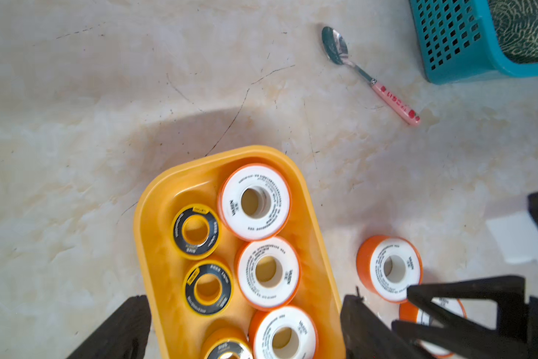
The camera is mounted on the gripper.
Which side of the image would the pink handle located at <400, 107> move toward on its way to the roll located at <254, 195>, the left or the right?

Left

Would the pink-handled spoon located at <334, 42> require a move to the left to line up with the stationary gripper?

Yes

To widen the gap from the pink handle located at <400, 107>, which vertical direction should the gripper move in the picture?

Down

